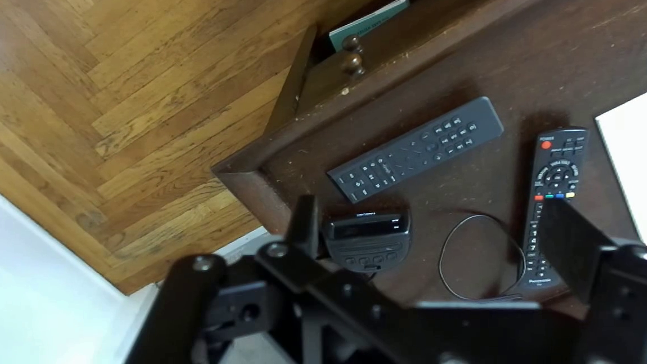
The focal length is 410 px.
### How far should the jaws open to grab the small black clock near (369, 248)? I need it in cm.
Around 9 cm

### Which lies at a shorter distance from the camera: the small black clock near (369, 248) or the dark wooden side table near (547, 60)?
The dark wooden side table

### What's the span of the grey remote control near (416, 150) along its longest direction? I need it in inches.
Around 7 in

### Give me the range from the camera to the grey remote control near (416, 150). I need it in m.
Around 0.40 m

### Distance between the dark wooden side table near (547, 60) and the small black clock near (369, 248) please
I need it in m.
Around 0.26 m

